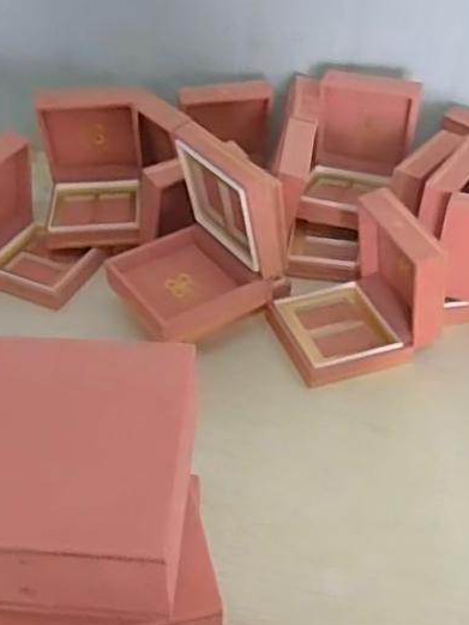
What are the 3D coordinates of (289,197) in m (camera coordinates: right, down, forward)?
(0.044, -0.093, 0.585)

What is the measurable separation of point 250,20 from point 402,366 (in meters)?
0.37

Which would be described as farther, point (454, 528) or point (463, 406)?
point (463, 406)

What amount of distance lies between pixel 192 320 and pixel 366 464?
163mm

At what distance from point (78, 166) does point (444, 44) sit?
1.196ft

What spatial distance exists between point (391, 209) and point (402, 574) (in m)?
0.27

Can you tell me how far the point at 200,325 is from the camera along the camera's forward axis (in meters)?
0.50

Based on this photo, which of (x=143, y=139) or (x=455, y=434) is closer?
(x=455, y=434)

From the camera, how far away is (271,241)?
52.1 centimetres

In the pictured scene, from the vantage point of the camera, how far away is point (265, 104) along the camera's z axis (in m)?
0.70

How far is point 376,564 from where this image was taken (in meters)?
0.44

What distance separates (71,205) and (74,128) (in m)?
0.07

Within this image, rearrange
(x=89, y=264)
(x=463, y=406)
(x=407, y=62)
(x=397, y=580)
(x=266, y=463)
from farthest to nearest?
(x=407, y=62), (x=89, y=264), (x=463, y=406), (x=266, y=463), (x=397, y=580)

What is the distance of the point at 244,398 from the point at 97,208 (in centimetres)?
25.7

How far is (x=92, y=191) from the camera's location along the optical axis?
0.67 m

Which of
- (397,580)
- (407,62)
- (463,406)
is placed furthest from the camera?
(407,62)

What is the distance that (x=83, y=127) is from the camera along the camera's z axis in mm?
658

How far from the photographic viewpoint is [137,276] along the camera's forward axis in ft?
1.76

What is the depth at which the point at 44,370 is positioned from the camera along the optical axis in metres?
0.25

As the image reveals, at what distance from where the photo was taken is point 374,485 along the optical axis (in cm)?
49.2

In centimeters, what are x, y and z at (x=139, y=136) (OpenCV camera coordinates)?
(-9.1, -16.7, 67.8)

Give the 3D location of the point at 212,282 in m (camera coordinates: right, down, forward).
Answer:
(-0.017, -0.023, 0.547)

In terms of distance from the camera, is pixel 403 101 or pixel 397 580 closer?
pixel 397 580
